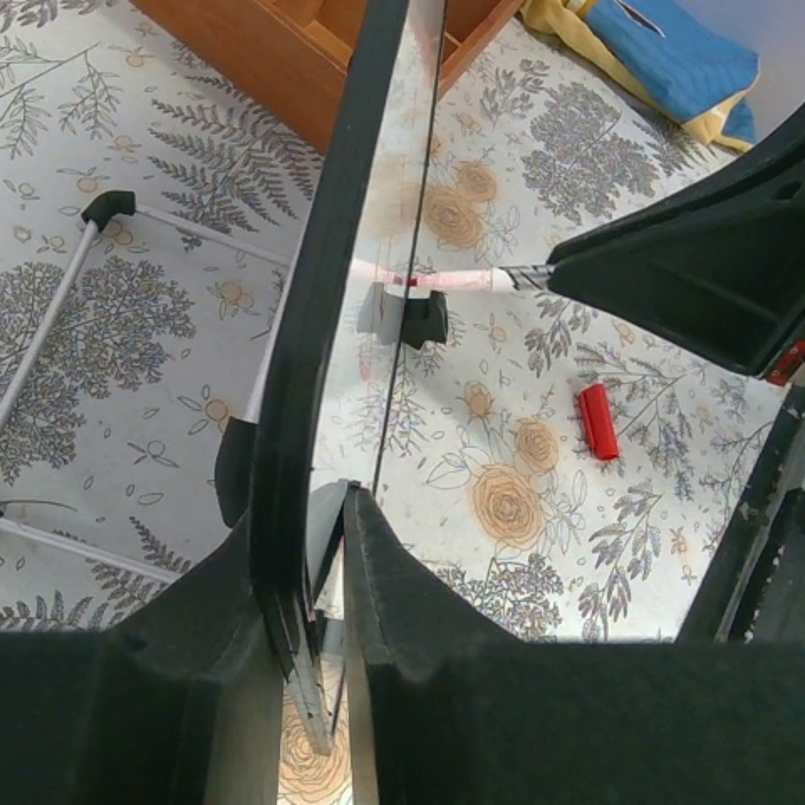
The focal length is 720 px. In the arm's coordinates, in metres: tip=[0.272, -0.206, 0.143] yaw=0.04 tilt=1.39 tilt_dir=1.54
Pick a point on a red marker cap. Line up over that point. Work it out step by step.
Red marker cap: at (597, 420)
Where the gripper would land: (177, 628)
Error right in the image: about 0.209 m
Error up in the image: about 0.124 m
Image right, in the arm's axes = (cos(yaw), sin(yaw)) = (cos(0.04), sin(0.04)) = (0.999, 0.040)
Image up, in the arm's axes = (-sin(yaw), cos(yaw)) = (-0.040, 0.999)
Move = error right * image right + error up * image up = 0.209 * (0.999, 0.040) + 0.124 * (-0.040, 0.999) = (0.204, 0.132) m
Target = tip + move = (0.272, -0.206) + (0.204, 0.132) = (0.476, -0.074) m
Length of the move = sqrt(0.204^2 + 0.132^2) = 0.243 m
Lined up before moving (within 0.02 m)? 0.243 >= 0.02, so no
